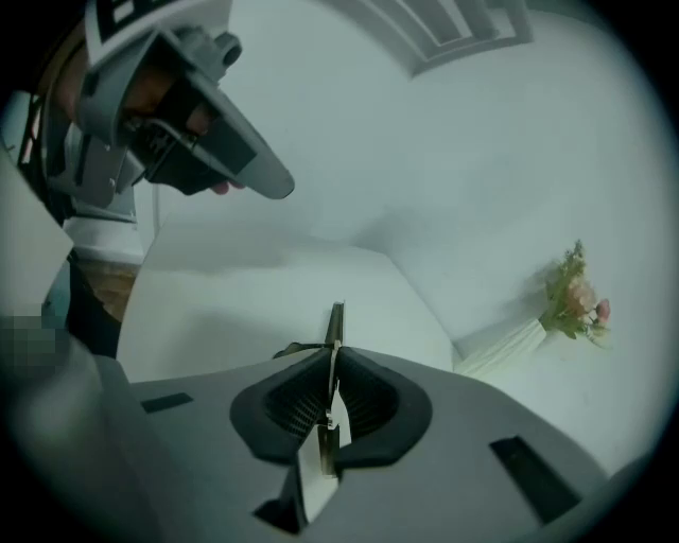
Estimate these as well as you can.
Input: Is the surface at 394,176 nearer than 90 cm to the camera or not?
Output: Yes
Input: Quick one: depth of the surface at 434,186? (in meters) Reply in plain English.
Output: Relative to the camera, the surface at 434,186 sits at a depth of 0.456 m.
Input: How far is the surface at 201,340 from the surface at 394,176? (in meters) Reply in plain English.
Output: The segment joining the surface at 201,340 and the surface at 394,176 has a length of 0.750 m.
